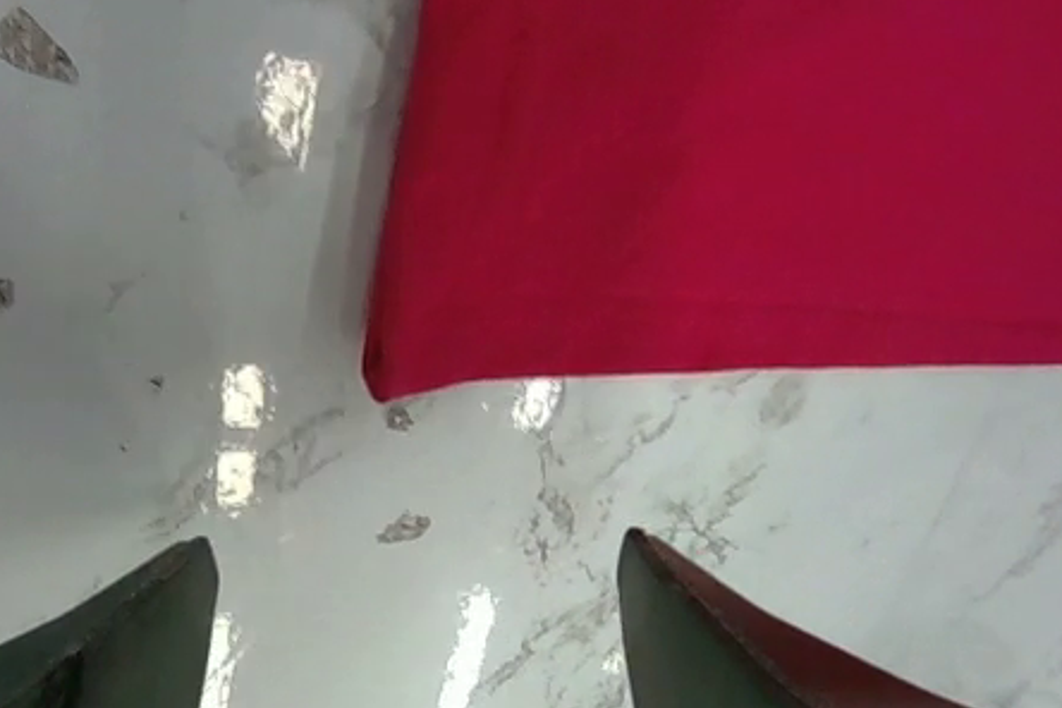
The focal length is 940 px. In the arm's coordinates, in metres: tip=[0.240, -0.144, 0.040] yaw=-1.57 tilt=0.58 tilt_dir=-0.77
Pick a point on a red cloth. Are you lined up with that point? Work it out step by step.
Red cloth: pixel (740, 116)
Spot straight below the gripper: (348, 479)
Error right in the picture ≈ 0.075 m
Error up in the picture ≈ 0.060 m
Picture right, in the arm's axes = (cos(yaw), sin(yaw)) = (cos(-1.57), sin(-1.57)) = (0.001, -1.000)
Picture up, in the arm's axes = (-sin(yaw), cos(yaw)) = (1.000, 0.001)
Move = error right × picture right + error up × picture up = 0.075 × (0.001, -1.000) + 0.060 × (1.000, 0.001) = (0.060, -0.075) m
Goal = tip + move = (0.240, -0.144) + (0.060, -0.075) = (0.300, -0.219) m
Distance to move = √(0.060² + (-0.075)²) = 0.096 m
Lined up (within 0.02 m)? 0.096 ≥ 0.02, so no
